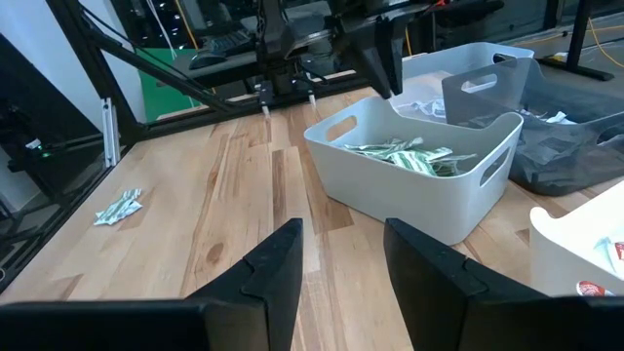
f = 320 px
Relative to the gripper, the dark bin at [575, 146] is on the right.
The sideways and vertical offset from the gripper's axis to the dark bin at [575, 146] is 9.4 inches right and 1.0 inches down.
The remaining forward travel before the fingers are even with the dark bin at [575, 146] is 7.9 inches.
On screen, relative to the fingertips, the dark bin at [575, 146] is higher.
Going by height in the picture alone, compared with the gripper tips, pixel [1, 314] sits lower.
